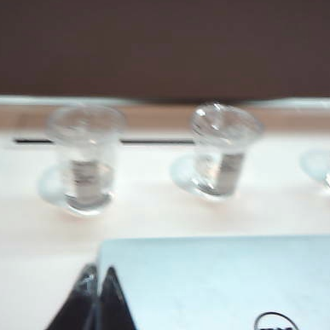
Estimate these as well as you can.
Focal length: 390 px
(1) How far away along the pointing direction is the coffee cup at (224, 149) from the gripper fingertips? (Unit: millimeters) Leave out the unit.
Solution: 333
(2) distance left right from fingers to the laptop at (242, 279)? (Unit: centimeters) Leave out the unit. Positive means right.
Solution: 11.2
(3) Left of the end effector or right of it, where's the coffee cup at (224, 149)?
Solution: right
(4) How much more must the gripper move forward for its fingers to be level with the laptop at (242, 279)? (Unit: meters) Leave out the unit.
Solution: 0.205
